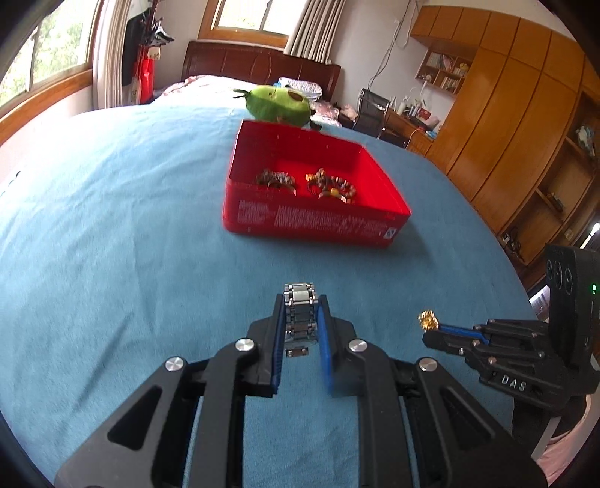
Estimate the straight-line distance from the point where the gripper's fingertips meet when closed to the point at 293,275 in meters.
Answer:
0.124

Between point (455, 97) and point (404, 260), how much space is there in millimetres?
2943

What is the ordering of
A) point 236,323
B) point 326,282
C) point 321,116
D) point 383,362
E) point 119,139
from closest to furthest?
point 383,362 < point 236,323 < point 326,282 < point 119,139 < point 321,116

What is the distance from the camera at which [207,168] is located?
0.340 metres

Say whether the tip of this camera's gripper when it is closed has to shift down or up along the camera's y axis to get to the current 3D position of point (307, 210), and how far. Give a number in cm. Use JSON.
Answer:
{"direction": "up", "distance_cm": 7.6}

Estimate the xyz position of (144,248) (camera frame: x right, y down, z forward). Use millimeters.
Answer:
(-174, 1, 215)

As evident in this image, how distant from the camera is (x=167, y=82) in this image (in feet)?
5.728

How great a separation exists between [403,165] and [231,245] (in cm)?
61.7

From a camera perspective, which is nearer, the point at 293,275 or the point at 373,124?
the point at 293,275

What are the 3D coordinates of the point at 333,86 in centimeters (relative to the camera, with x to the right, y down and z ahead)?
(39.1, -193.6, 226.6)

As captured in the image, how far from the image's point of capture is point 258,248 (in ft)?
0.868

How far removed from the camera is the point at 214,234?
0.260 meters

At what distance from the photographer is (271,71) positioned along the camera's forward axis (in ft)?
6.643

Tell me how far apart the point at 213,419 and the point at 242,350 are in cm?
3.1

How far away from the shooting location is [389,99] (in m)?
2.475

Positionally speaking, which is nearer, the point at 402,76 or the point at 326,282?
the point at 326,282

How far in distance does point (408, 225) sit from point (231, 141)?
0.390 metres

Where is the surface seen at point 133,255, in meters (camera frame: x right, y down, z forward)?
(-0.183, 0.009, 0.204)

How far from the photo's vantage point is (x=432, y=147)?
1.837 metres

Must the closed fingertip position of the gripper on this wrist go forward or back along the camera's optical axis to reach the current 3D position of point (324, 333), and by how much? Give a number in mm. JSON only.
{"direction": "back", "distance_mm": 43}

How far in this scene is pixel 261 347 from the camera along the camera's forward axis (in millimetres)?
77

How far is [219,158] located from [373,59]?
2.974 metres

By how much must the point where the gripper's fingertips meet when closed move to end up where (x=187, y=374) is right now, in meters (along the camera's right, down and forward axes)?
(-0.037, 0.007, -0.070)

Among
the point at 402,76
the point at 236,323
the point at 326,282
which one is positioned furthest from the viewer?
the point at 402,76

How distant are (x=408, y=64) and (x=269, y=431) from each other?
11.785 feet

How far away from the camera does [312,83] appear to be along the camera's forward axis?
2028mm

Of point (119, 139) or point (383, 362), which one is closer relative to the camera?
point (383, 362)
